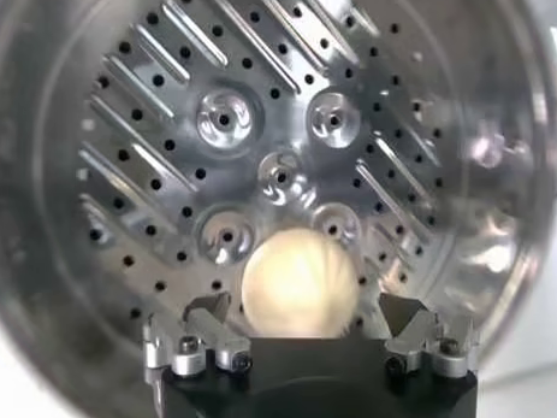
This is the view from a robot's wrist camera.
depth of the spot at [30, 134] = 7.5 inches
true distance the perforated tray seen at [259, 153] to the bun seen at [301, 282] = 3.3 inches
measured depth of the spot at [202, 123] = 9.4 inches
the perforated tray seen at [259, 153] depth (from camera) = 9.9 inches
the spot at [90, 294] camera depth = 8.7 inches
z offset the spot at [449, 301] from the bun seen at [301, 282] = 1.3 inches
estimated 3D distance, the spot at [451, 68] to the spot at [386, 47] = 1.8 inches
